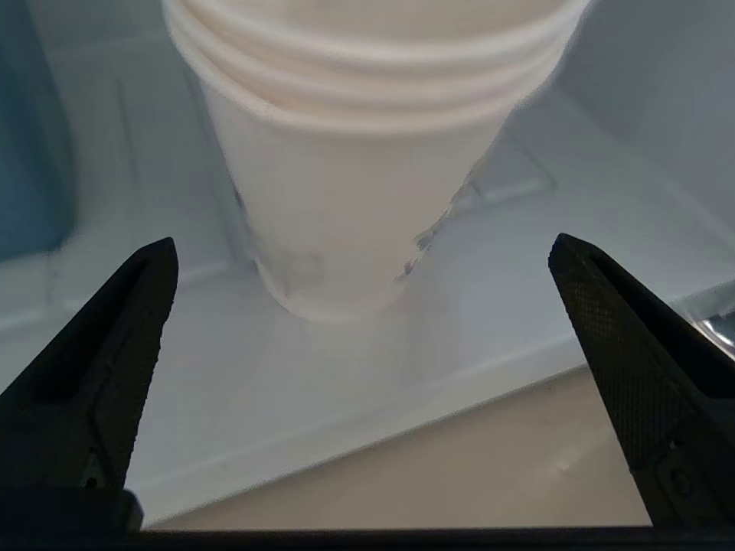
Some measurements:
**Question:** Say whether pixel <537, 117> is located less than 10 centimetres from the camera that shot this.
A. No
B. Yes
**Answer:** A

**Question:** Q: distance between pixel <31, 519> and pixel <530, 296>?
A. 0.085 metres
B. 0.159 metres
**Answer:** B

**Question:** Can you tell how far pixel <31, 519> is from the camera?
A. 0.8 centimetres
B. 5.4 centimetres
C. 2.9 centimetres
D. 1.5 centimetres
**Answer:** B

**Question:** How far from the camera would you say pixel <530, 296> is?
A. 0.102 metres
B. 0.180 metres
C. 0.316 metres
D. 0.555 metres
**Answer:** B

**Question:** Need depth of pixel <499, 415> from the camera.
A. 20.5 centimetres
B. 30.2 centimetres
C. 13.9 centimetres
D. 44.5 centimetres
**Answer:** A

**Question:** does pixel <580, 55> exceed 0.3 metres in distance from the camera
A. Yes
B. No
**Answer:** B

